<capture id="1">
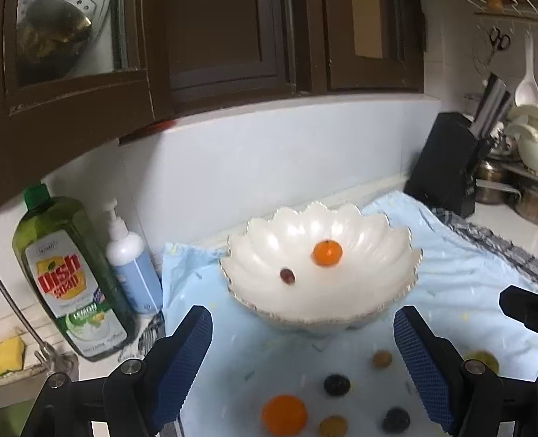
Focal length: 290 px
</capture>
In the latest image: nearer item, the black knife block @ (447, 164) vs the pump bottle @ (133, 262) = the pump bottle
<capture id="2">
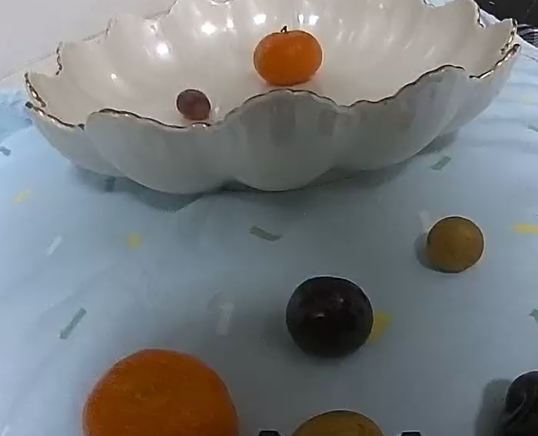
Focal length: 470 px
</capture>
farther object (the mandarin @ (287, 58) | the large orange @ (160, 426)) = the mandarin
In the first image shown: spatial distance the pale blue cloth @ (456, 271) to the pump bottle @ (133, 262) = 49 cm
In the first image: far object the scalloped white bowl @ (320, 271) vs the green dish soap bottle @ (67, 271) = the scalloped white bowl
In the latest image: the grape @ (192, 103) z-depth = 30 cm
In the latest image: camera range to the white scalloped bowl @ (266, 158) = 18 cm
